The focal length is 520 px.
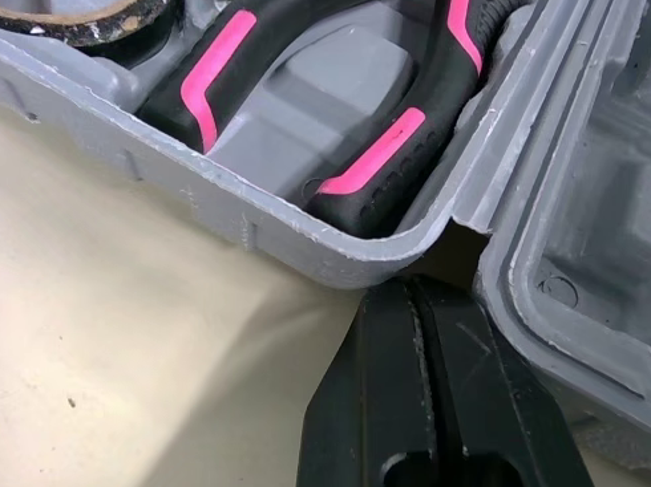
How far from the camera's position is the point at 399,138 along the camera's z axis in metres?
0.091

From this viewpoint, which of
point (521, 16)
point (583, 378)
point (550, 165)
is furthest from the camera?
point (521, 16)

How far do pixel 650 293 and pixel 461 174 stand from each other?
0.049m

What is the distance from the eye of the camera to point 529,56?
10.6 centimetres

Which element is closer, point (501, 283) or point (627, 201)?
point (501, 283)

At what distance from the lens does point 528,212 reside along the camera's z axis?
0.087 m

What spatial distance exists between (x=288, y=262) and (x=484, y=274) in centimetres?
3.1

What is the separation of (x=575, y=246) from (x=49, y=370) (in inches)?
3.74

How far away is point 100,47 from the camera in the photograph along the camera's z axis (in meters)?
0.095

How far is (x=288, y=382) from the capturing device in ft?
0.277

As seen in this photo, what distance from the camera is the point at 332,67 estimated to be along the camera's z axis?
10.4 centimetres

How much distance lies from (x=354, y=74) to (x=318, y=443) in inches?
2.78

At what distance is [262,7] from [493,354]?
3.16 inches

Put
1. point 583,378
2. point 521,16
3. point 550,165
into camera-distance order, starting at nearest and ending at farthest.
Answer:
point 583,378, point 550,165, point 521,16

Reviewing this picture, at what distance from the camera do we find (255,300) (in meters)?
0.090

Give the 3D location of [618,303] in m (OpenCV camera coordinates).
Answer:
(0.057, 0.012, 0.097)

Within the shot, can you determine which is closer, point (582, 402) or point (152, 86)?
point (582, 402)

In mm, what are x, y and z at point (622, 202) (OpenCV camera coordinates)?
(60, -8, 100)

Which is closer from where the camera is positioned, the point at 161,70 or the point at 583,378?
the point at 583,378

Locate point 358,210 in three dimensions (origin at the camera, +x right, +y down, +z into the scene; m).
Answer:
(0.005, -0.005, 0.081)

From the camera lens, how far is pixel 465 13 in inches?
4.38

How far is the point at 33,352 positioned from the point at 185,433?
0.027 meters

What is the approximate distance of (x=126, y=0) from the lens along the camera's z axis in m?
0.100
